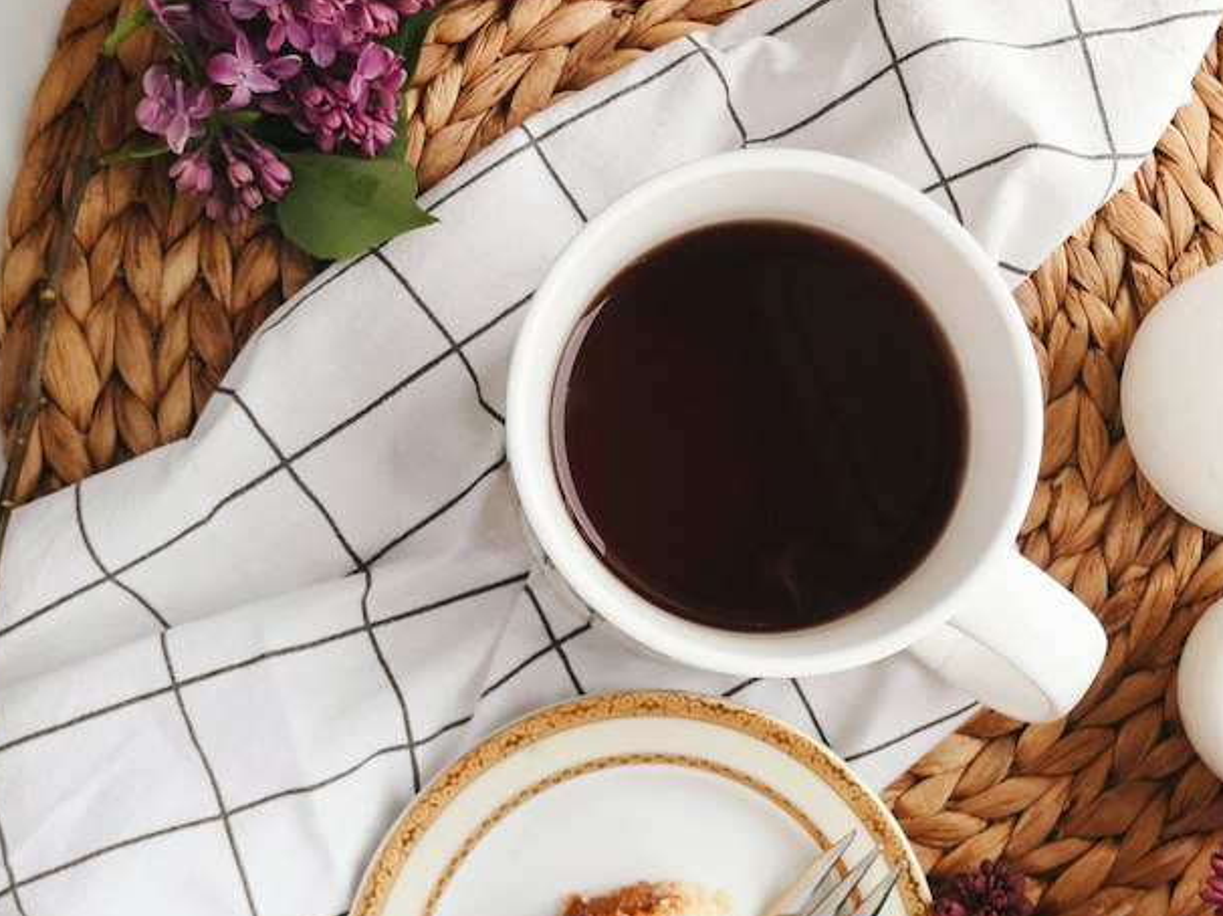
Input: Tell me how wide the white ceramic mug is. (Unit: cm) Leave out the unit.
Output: 11.2
